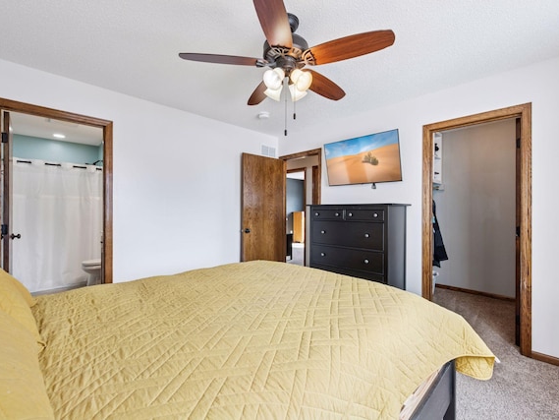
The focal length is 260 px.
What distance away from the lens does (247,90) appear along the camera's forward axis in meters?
2.74

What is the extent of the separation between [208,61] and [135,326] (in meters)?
1.55

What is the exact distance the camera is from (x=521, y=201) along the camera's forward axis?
7.18 ft

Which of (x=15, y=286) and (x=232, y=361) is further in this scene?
(x=15, y=286)

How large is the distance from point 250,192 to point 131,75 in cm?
196

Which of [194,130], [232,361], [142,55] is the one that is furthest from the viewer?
[194,130]

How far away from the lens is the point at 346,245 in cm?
295

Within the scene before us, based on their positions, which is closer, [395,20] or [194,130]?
[395,20]

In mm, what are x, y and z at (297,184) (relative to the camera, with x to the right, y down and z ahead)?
(594, -829, 8443)

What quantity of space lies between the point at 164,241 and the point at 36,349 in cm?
253

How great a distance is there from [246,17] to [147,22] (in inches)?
26.8

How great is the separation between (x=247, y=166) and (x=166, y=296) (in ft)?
8.93

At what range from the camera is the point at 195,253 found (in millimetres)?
3475

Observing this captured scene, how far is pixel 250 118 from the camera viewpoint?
355 centimetres

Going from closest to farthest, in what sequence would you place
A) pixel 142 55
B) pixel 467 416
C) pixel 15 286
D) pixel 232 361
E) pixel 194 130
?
pixel 232 361
pixel 15 286
pixel 467 416
pixel 142 55
pixel 194 130

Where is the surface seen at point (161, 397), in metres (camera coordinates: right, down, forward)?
(-0.28, 0.45, 0.64)

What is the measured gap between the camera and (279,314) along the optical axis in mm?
1109

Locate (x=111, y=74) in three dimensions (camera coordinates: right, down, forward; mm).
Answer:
(-1560, -1265, 2505)

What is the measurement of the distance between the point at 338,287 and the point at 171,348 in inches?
36.5

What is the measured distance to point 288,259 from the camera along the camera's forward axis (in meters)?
6.12

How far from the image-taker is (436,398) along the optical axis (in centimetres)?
115

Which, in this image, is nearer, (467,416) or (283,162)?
(467,416)

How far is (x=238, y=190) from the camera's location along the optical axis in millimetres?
3906
